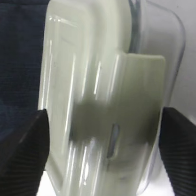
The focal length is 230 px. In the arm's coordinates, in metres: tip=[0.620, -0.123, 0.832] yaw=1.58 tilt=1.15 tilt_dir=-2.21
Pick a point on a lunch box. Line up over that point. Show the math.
Lunch box: at (91, 88)
Spot straight below the gripper: (104, 122)
Error right in the image ~ 0.005 m, ignoring height (the point only appears left of the landing spot because of the viewpoint)
Error up in the image ~ 0.017 m
Image right, in the arm's axes = (cos(yaw), sin(yaw)) = (cos(1.58), sin(1.58)) = (-0.009, 1.000)
Image up, in the arm's axes = (-sin(yaw), cos(yaw)) = (-1.000, -0.009)
Move = error right * image right + error up * image up = 0.005 * (-0.009, 1.000) + 0.017 * (-1.000, -0.009) = (-0.017, 0.005) m
New position = tip + move = (0.620, -0.123) + (-0.017, 0.005) = (0.603, -0.118) m
Length of the move = sqrt((-0.017)**2 + 0.005**2) = 0.018 m
Lined up before the move (within 0.02 m)? 0.018 < 0.02, so yes
